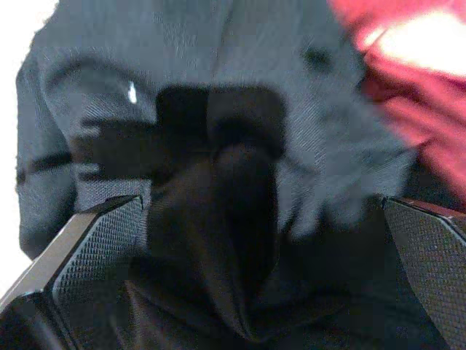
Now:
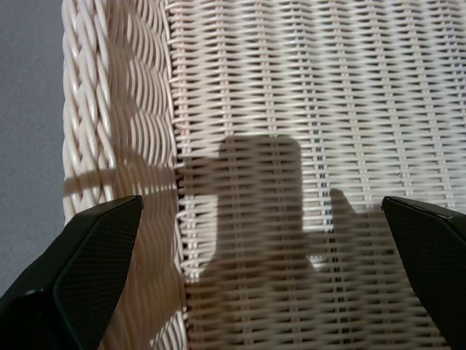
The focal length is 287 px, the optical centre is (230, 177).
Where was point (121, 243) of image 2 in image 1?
on the gripper
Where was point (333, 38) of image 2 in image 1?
out of view
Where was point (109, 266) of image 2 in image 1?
on the gripper
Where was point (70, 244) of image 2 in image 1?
on the gripper
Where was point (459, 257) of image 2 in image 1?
on the gripper
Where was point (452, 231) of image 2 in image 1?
on the gripper
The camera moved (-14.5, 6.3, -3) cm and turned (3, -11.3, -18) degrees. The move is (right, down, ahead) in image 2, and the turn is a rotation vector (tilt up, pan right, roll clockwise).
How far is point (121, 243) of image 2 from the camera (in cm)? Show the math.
In image 1: it moves with the camera, so can't triangulate
Estimated depth ≈ 9.1 cm
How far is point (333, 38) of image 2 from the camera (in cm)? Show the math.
In image 1: out of view, so can't triangulate
Estimated depth ≈ 18.5 cm
